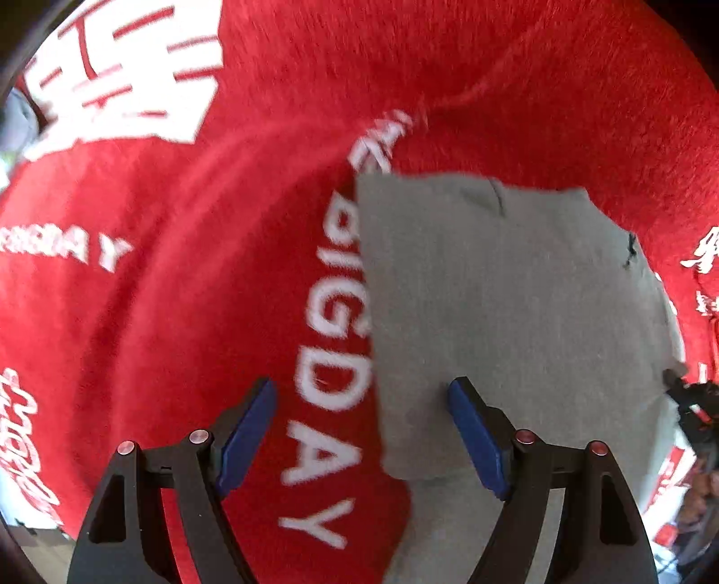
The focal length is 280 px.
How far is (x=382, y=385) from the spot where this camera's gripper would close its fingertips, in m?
0.02

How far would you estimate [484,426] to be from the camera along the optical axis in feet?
0.27

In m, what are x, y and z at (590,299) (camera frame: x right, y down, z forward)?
(0.190, -0.004, 0.171)

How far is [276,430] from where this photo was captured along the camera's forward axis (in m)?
0.14

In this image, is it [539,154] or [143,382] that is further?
[539,154]

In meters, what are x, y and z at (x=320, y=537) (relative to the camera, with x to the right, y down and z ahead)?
(-0.025, 0.142, 0.123)

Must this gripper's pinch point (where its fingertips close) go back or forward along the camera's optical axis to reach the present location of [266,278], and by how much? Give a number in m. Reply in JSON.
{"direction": "forward", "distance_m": 0.030}

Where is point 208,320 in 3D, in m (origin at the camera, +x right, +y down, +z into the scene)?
(-0.094, 0.010, 0.153)

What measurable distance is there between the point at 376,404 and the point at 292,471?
0.06m

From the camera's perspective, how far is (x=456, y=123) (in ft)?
0.65

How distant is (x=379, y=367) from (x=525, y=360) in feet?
0.31

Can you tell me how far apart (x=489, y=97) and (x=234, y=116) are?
0.24 metres

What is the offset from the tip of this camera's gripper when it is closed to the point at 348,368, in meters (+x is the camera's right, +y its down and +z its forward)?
(-0.007, 0.001, 0.022)

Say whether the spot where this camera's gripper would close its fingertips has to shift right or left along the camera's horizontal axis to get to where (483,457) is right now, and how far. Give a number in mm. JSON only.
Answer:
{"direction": "right", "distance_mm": 42}

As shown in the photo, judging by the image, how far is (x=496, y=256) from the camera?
0.538ft

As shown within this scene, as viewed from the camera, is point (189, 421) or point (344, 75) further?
point (344, 75)

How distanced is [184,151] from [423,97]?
0.23 m

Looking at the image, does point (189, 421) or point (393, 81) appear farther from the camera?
point (393, 81)

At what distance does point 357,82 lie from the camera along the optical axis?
196 millimetres

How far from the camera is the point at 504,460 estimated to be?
6.6cm

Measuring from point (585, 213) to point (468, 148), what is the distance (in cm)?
13.2

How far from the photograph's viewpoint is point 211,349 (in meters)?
0.15

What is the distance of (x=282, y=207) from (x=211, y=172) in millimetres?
92

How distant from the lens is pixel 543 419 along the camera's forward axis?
144 millimetres

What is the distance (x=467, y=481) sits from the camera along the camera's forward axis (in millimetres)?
134
